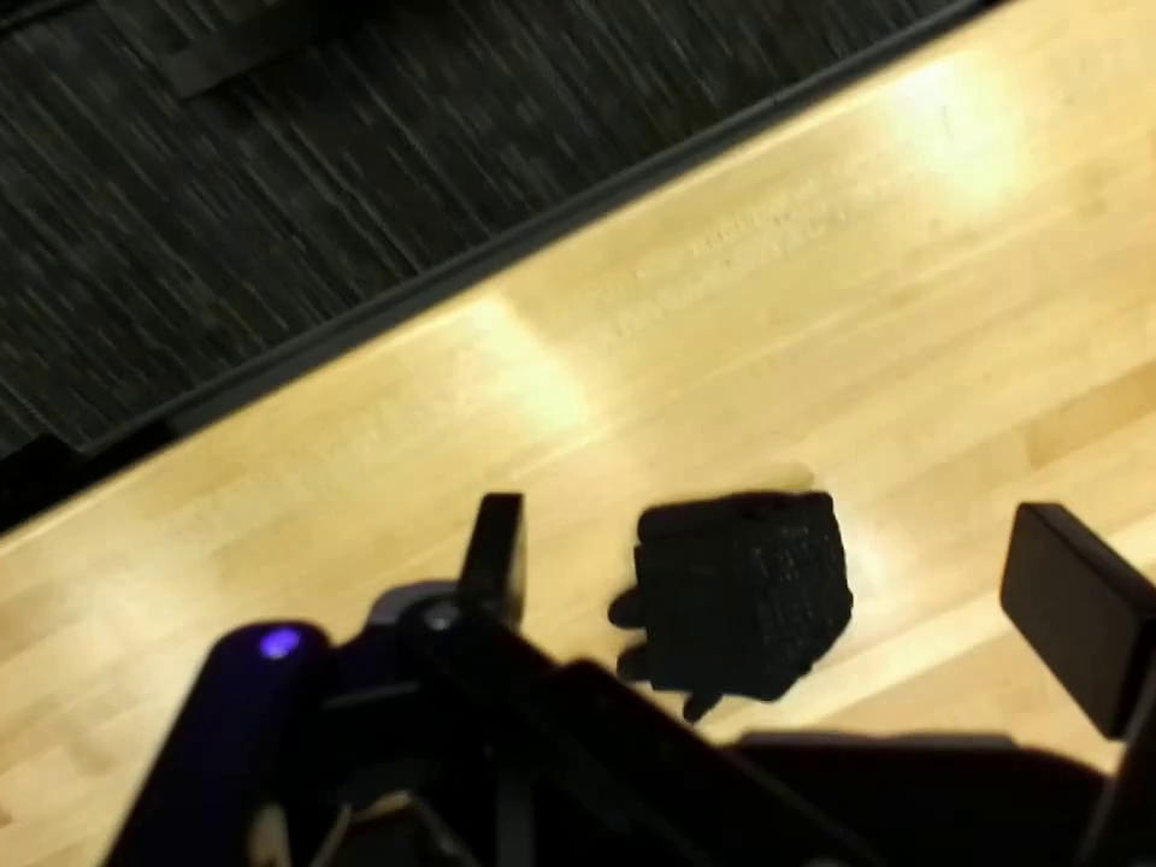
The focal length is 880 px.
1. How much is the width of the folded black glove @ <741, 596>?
117 mm
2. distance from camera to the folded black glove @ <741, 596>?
417 mm
